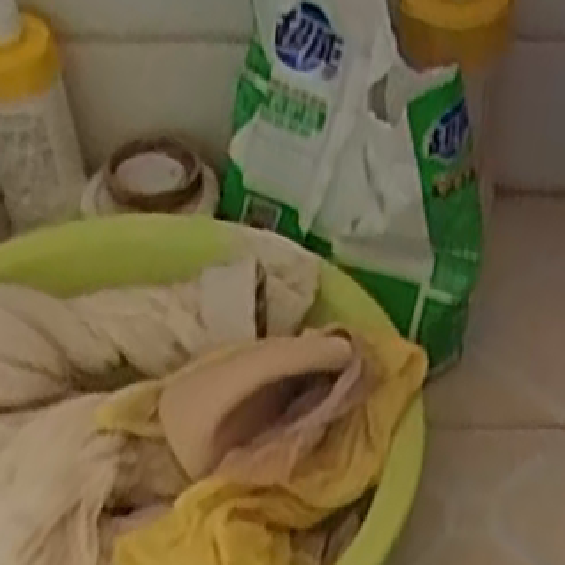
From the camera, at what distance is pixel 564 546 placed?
0.766m

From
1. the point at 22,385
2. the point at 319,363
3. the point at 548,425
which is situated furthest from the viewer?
the point at 548,425

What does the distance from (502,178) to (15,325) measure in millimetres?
469

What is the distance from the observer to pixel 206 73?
955 millimetres

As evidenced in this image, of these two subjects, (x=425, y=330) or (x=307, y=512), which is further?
(x=425, y=330)

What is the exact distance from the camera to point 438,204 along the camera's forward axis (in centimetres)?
74.0

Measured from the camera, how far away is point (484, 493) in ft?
2.558

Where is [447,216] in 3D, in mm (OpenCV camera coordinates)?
(102, -41, 750)

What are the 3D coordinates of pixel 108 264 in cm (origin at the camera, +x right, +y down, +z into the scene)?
(-12.1, -1.2, 86.1)

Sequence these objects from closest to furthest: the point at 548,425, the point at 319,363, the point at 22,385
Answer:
1. the point at 319,363
2. the point at 22,385
3. the point at 548,425

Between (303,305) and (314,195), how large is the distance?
134 millimetres

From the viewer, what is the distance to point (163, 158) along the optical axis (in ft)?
3.120

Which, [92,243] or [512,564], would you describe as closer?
[512,564]

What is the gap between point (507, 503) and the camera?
2.554ft

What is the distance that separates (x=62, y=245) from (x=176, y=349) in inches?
5.57

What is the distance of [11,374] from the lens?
0.735 metres

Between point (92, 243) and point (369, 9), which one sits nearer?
point (369, 9)

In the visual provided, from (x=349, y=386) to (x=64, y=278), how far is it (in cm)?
30.2

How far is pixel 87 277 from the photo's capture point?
877 millimetres

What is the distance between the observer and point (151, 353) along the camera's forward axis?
78.4 centimetres

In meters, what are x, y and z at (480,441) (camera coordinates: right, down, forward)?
(0.135, 0.108, 0.812)

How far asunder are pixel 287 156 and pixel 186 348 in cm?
17.8

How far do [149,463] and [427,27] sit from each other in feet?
1.211
